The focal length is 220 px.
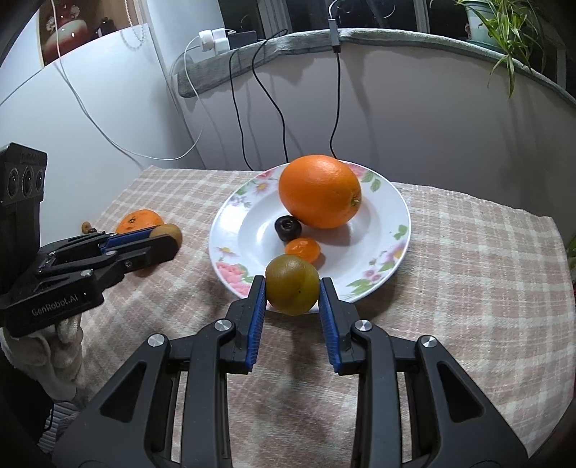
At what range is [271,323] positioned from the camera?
0.16 m

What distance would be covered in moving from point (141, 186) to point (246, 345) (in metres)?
0.46

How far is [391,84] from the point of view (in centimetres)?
29.2

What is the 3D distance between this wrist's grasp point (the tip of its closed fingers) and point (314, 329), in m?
0.05

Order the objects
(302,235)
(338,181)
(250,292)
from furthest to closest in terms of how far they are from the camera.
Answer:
(302,235), (338,181), (250,292)

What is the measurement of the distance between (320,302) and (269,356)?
0.07 metres

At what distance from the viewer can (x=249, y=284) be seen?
6.28 inches

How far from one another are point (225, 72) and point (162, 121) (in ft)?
0.76

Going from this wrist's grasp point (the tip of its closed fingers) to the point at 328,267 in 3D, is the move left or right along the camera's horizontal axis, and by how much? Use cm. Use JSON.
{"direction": "right", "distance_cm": 3.1}

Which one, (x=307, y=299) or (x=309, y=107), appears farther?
(x=309, y=107)

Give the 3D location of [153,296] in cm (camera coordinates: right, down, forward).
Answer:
(-14.6, 7.4, 19.7)

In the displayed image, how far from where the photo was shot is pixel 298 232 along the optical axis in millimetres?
191

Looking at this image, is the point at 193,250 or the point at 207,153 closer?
the point at 193,250

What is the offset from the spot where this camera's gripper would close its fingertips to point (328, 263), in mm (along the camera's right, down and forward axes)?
(31, -6, 55)

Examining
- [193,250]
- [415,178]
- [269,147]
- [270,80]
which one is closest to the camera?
[193,250]

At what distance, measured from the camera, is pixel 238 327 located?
3.10 inches

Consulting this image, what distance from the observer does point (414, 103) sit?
0.30 metres

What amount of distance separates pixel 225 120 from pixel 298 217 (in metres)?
0.43

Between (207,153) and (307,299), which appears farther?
(207,153)

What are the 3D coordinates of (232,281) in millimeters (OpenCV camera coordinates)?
(-43, 40, 158)

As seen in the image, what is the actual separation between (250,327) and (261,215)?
16.1 cm

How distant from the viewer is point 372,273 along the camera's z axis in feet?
0.47

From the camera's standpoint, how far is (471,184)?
1.112ft

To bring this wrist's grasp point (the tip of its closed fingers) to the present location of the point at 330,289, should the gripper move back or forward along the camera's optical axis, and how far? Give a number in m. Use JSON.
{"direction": "back", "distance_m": 0.023}

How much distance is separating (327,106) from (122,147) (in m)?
0.47

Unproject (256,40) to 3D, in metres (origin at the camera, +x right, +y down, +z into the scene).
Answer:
(-0.075, -0.417, 0.359)

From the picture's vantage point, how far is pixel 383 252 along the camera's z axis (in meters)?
0.16
